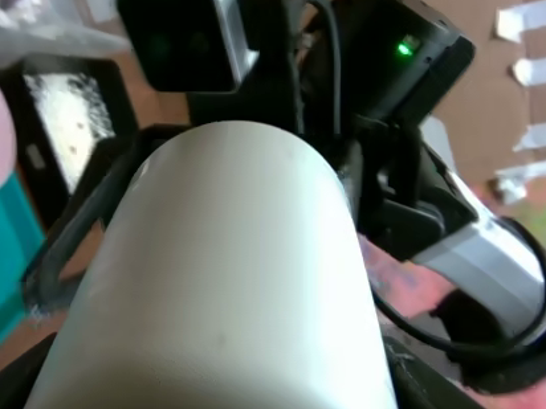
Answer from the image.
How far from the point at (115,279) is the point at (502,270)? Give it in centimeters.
About 32 centimeters
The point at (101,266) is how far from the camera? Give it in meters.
About 0.08 meters
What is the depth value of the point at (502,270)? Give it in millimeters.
About 327 millimeters
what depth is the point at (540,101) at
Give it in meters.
About 0.98 meters
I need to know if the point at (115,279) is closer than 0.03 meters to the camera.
No
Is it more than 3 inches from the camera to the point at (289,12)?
Yes
